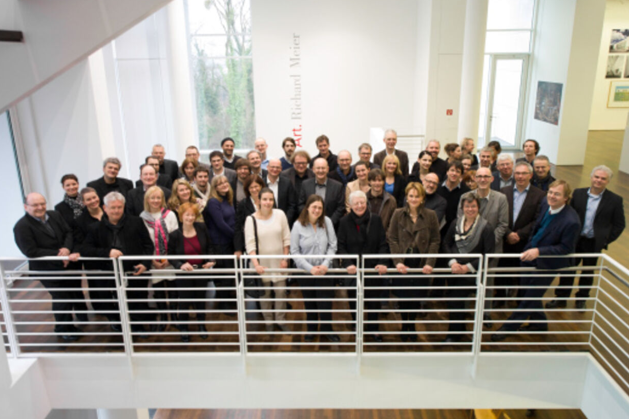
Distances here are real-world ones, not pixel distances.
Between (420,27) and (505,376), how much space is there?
7070mm

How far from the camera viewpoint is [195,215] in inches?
175

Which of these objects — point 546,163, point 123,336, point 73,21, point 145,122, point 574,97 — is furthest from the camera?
point 574,97

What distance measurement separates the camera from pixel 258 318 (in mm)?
4824

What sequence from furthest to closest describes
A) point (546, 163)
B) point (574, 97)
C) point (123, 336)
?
point (574, 97) → point (546, 163) → point (123, 336)

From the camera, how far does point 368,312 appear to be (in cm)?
465

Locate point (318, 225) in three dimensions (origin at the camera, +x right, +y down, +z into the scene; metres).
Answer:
(0.03, 0.13, 4.32)

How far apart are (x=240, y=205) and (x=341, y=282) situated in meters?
1.28

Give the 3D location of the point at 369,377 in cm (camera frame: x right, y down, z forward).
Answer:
(45, 136, 431)

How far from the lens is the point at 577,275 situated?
3955 millimetres

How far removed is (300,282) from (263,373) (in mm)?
794

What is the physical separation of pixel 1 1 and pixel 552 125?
1096cm

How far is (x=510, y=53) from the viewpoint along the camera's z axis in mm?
12346

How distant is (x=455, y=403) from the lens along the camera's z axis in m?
4.33

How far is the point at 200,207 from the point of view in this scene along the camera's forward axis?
15.5ft

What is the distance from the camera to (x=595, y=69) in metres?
10.5

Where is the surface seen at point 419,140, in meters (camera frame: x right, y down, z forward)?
(1.93, -1.28, 9.84)

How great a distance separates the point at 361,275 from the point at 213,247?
1.41 meters

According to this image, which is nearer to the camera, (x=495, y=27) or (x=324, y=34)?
(x=324, y=34)

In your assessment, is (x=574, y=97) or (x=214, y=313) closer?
(x=214, y=313)

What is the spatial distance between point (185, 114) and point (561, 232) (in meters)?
7.02

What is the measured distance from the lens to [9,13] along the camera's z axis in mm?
2526

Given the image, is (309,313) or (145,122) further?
(145,122)
